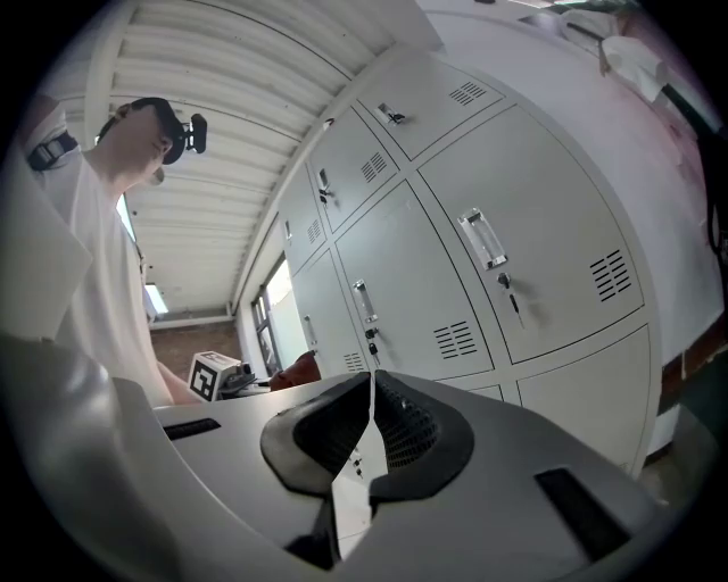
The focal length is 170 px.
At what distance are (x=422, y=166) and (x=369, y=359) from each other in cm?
46.1

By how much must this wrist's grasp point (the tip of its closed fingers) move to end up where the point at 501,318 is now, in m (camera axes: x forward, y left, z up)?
(0.127, -0.222, 0.005)

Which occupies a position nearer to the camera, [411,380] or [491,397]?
[411,380]

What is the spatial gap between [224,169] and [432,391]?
2.227 meters

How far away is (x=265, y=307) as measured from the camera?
3.526m

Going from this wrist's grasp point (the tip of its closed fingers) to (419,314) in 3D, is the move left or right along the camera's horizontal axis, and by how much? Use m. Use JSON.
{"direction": "right", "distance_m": 0.109}

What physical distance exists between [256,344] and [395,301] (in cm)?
460.1

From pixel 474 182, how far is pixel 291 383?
1.451 ft

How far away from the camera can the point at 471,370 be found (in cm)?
26.2

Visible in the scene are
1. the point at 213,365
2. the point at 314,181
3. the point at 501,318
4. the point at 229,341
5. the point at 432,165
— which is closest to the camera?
the point at 213,365

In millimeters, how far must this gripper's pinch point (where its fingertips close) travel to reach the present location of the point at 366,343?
322

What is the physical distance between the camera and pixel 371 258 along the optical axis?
401 mm

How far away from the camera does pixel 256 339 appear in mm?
3789

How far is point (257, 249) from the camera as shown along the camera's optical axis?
2.594 meters

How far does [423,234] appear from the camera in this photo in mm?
316

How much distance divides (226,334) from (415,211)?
5114mm

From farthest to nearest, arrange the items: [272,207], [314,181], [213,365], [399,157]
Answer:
[272,207] > [314,181] > [399,157] > [213,365]

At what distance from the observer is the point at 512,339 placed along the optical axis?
0.726ft

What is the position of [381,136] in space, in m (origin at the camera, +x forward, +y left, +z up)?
(0.365, -0.038, 0.402)

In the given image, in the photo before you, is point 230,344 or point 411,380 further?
point 230,344

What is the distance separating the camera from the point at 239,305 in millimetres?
3696

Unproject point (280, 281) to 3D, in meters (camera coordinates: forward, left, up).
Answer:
(3.033, 1.628, 0.149)

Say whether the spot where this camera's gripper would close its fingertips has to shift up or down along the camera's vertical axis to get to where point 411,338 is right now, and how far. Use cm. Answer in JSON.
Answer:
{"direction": "down", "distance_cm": 4.8}

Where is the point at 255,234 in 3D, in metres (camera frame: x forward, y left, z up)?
(2.320, 1.722, 0.843)

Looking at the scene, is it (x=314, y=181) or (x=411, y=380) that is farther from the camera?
(x=314, y=181)

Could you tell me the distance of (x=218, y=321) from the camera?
3.507 m

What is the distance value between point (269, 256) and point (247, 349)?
8.173ft
